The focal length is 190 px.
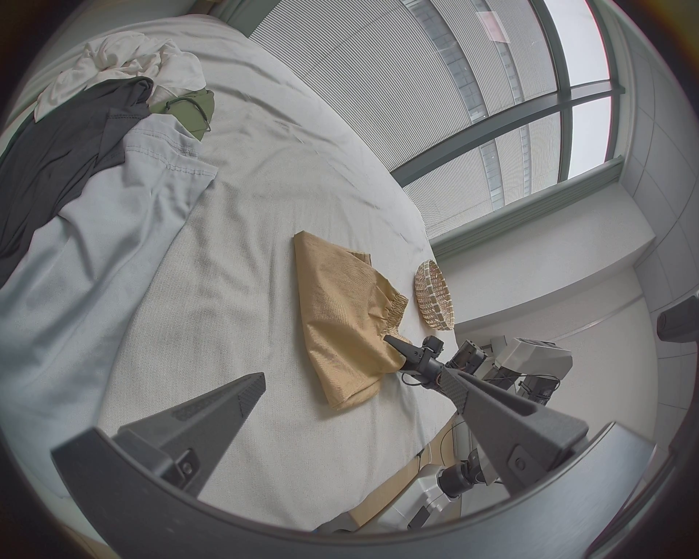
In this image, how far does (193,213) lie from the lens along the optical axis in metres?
0.178

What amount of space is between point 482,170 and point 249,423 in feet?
6.182

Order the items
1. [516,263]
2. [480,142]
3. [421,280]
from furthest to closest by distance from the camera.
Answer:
[516,263]
[480,142]
[421,280]

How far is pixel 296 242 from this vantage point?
10.95 inches

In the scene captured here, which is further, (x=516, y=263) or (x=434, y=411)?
(x=516, y=263)

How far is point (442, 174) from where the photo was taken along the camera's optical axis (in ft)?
4.108

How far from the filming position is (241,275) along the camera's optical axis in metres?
0.210

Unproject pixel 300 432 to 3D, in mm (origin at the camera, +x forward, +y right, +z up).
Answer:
(189, -61, -188)

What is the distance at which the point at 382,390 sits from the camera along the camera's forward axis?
333mm

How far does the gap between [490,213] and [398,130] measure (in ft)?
3.973

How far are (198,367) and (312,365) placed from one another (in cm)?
14.5

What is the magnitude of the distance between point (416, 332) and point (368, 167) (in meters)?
0.748

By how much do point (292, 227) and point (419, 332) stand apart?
0.480m

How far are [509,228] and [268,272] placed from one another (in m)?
2.267

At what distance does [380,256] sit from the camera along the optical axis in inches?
20.87

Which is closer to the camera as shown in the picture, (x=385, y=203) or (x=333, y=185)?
(x=333, y=185)

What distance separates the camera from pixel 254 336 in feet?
0.646

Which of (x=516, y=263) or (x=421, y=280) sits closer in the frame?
(x=421, y=280)

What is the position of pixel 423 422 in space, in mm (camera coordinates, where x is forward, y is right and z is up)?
(418, 203, -389)

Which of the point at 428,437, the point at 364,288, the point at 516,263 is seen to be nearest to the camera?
the point at 364,288

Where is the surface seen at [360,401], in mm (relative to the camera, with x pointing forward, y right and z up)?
(257, 17, -184)

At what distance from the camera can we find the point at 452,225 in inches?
68.27

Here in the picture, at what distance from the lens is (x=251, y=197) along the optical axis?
0.250 m
